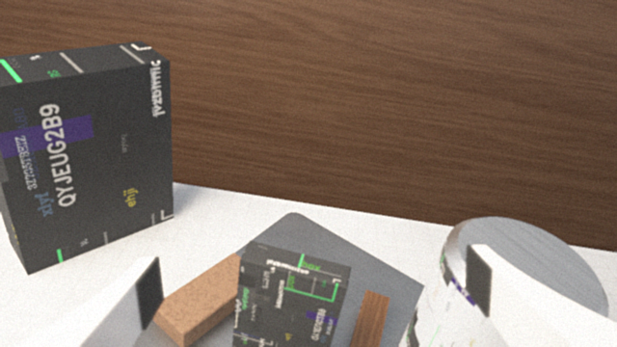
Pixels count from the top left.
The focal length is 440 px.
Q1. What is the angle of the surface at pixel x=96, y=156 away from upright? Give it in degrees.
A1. 0 degrees

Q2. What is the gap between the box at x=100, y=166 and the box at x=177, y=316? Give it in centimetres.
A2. 6.9 cm

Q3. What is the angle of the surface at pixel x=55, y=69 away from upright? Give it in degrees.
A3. 90 degrees

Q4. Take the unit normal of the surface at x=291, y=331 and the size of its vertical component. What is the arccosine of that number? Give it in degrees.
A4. 90 degrees

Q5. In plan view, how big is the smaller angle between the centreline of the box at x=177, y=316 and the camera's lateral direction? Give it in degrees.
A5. 51 degrees

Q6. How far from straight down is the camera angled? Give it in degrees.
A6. 56 degrees

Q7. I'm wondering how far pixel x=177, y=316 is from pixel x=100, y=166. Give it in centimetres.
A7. 10.7 cm

